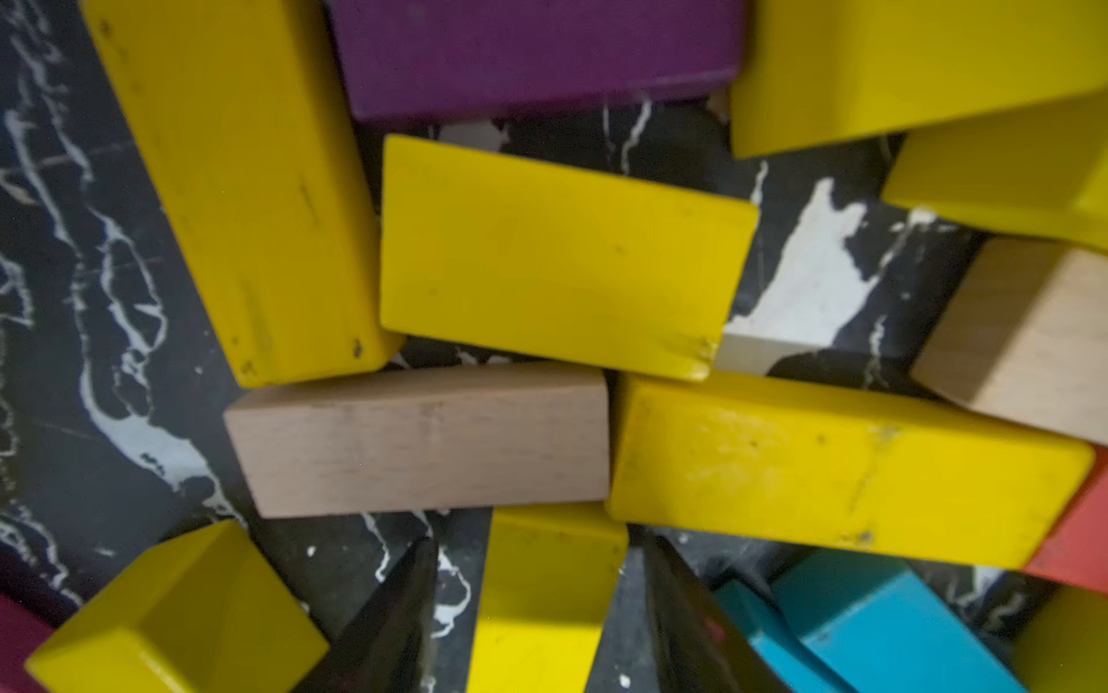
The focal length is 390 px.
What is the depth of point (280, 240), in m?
0.06
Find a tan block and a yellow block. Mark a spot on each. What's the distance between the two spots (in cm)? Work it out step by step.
Tan block: at (419, 438), depth ~ 7.6 cm
Yellow block: at (542, 600), depth ~ 8.7 cm
Difference in the image plane ~ 4.4 cm
Depth difference = 8.7 - 7.6 = 1.1 cm
Total distance = sqrt(difference in the image plane**2 + depth difference**2) = sqrt(4.4**2 + 1.1**2) = 4.5 cm
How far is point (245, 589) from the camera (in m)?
0.10
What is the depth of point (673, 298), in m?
0.07
